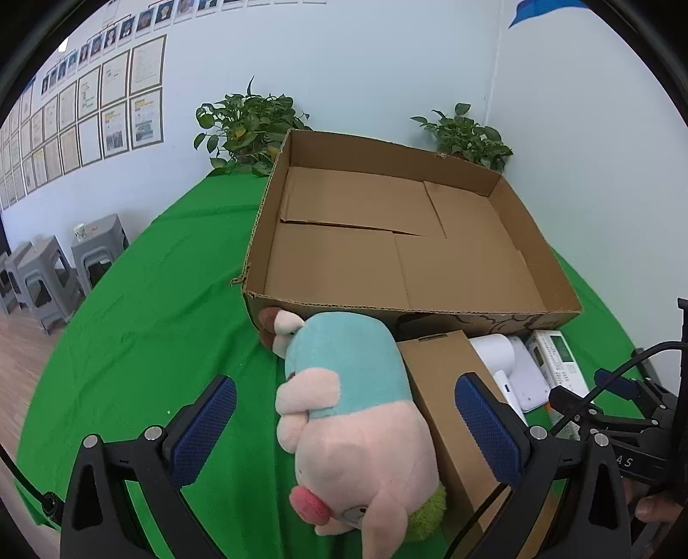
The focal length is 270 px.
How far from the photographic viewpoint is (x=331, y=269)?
1.086ft

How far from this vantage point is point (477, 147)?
90.6 cm

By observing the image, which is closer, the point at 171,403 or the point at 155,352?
the point at 171,403

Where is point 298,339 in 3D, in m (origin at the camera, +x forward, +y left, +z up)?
(0.200, 0.035, -0.032)

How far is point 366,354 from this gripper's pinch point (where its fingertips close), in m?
0.057

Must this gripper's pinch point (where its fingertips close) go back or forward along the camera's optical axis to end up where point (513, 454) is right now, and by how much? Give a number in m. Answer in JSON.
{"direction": "back", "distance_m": 0.073}

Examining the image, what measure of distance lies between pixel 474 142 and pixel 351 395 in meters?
1.192

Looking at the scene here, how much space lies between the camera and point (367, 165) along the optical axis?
46.9 centimetres

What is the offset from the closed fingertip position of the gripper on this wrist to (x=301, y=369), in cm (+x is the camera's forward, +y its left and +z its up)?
(4.6, 3.0, -1.4)

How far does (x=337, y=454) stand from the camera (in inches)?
5.13

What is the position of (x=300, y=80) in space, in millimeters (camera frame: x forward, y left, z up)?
(895, 204, 1004)

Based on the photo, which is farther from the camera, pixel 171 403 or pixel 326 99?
pixel 326 99

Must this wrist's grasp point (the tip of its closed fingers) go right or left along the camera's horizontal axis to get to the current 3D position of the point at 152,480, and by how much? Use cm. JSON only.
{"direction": "left", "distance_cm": 5.1}

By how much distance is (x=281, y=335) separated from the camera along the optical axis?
235mm

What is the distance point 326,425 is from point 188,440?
0.098 metres

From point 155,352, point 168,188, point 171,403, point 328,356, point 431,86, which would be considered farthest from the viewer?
point 168,188

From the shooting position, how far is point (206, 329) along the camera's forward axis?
1.028 ft

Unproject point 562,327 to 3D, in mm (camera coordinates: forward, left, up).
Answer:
(419, -465, -61)

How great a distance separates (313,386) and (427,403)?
3.67 inches

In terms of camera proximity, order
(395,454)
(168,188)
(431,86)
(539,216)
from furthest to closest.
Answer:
(168,188), (431,86), (539,216), (395,454)

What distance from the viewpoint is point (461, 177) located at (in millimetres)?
492

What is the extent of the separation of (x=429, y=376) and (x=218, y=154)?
46.91 inches

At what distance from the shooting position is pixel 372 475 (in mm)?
125

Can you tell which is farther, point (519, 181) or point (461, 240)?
point (519, 181)

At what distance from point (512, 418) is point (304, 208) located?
38.9 centimetres

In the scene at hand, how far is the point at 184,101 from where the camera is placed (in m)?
0.860

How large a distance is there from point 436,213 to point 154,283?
530 millimetres
